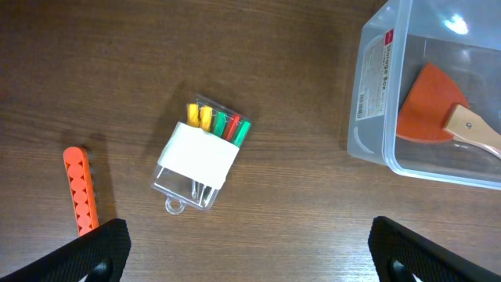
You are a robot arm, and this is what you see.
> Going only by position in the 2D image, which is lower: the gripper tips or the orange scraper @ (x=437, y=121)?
The gripper tips.
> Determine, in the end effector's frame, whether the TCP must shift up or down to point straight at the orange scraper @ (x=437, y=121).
Down.
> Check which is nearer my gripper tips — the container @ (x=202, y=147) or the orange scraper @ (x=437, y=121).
The container.
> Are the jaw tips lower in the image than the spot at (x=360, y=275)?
No.
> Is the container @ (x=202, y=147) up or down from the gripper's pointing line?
Down.
